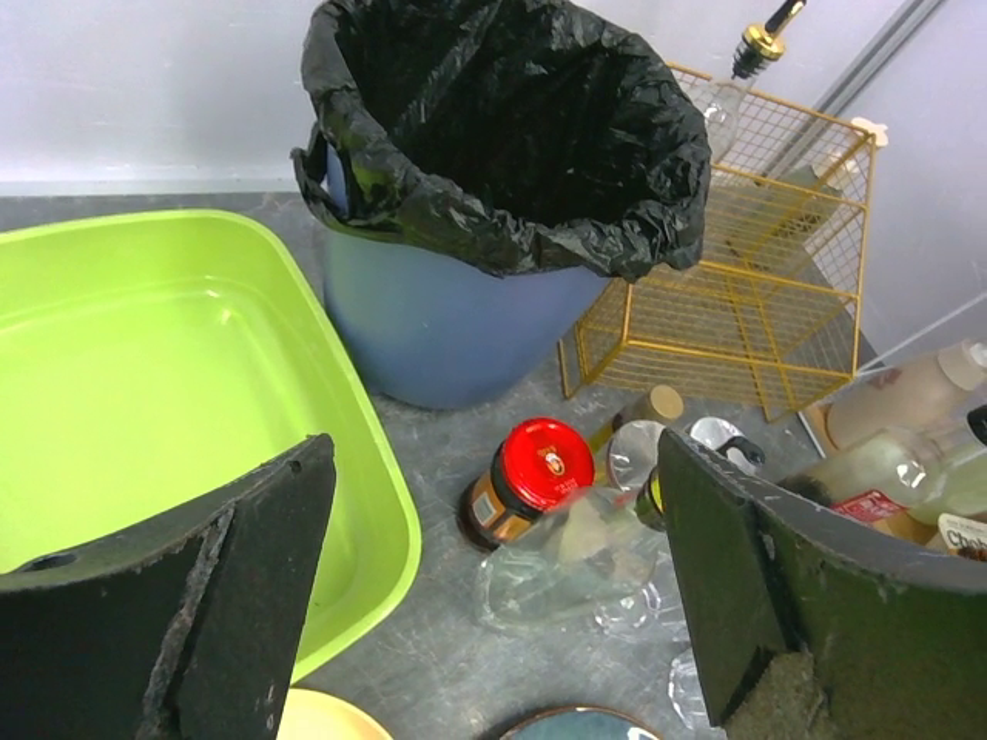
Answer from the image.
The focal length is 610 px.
Moving the red-lidded jar only sideways to close the gap with the bottle at (896, 470), does it go right or left?
Right.
If a sheet slid horizontally across the camera's lens and covered the bottle at (896, 470) before the red-lidded jar, which side did it come in from, right or left?
Right.
